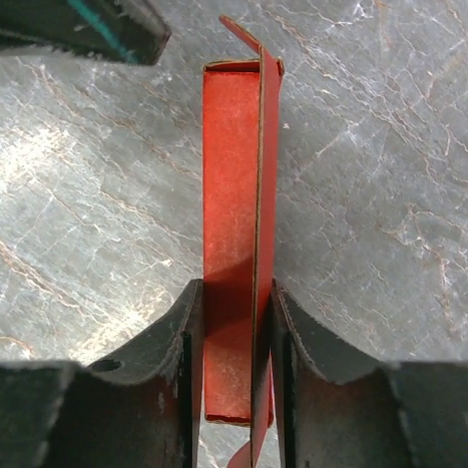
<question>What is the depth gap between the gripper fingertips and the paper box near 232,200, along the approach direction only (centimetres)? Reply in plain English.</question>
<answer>About 1.2 centimetres.</answer>
